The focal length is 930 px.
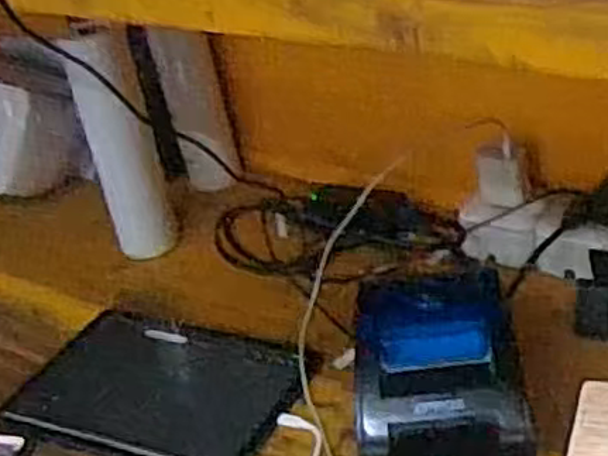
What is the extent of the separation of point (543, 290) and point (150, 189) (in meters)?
0.446

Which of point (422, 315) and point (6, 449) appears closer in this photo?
point (422, 315)

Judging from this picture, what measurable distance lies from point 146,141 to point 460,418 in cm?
50.5

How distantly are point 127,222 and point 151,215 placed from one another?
27mm

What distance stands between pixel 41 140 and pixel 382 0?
746 millimetres

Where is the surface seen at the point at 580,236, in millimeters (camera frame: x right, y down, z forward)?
(256, 8, 842)

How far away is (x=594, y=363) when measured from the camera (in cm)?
77.0

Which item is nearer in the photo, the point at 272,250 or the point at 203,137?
the point at 272,250

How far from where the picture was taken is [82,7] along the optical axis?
594 mm

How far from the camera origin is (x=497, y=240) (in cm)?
88.4

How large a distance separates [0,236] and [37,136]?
0.123 meters

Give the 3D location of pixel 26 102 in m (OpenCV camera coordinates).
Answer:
(-0.314, -0.143, 1.094)

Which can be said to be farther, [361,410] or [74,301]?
[74,301]

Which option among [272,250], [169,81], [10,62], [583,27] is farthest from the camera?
[10,62]

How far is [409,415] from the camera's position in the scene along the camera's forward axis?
0.664m

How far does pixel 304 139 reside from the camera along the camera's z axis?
1103 millimetres

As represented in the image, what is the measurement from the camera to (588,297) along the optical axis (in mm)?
801

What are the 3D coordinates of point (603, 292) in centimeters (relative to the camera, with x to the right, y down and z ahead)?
(26.3, 5.7, 79.8)

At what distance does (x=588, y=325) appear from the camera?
0.789 metres

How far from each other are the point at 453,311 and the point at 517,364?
0.205ft

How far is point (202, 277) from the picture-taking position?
0.980 metres

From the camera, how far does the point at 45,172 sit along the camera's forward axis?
3.764ft

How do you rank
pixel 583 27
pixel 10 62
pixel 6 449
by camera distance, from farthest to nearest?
1. pixel 10 62
2. pixel 6 449
3. pixel 583 27
